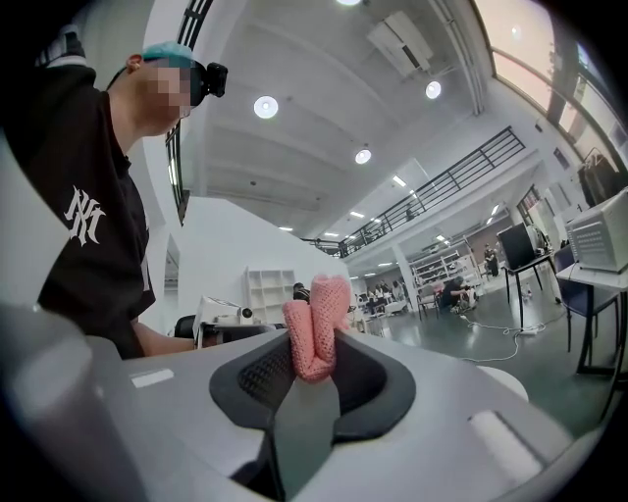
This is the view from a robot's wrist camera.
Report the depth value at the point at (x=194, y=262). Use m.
I'd say 2.195 m.
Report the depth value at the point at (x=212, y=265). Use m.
I'd say 2.352 m.
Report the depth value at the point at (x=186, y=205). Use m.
I'd say 2.433 m.
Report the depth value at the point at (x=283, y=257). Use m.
I'd say 3.199 m.
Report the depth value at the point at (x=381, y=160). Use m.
I'd say 4.959 m.
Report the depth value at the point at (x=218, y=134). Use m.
I'd say 3.094 m.
